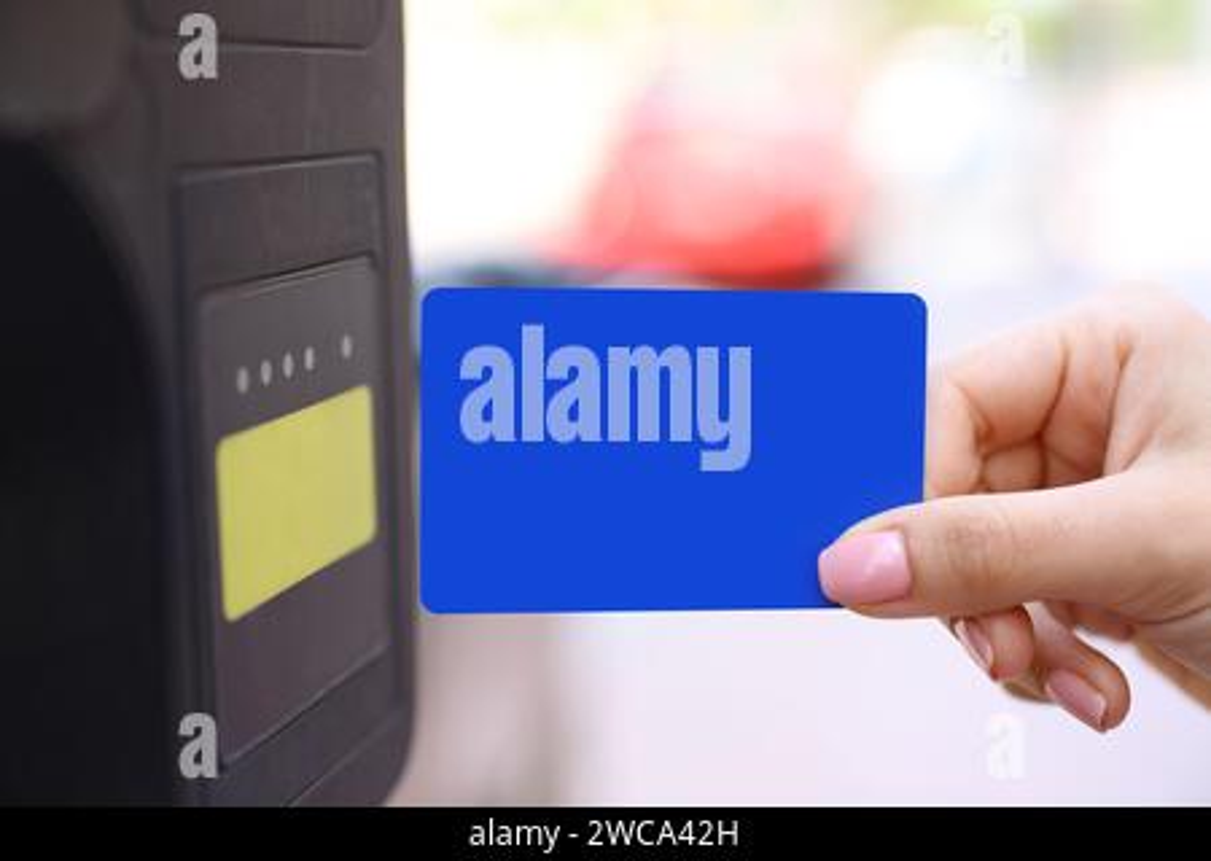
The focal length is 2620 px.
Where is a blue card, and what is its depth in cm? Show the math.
Position in the image: (657, 445)
Edge pixels: (421, 477), (921, 407)
Span in the image = sqrt((921 - 421)**2 + (477 - 407)**2) = 505 px
Physical span ~ 8.5 cm
Depth = focal length * physical span / span in the image = 2620 * 8.5 / 505 = 44.1 cm
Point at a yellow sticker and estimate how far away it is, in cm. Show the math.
Position in the image: (294, 499)
Edge pixels: (224, 614), (364, 386)
Span in the image = sqrt((364 - 224)**2 + (614 - 386)**2) = 268 px
Physical span ~ 4.7 cm
Depth = focal length * physical span / span in the image = 2620 * 4.7 / 268 = 45.9 cm
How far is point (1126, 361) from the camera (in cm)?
52.9
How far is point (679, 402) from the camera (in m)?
0.443
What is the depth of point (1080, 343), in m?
0.536
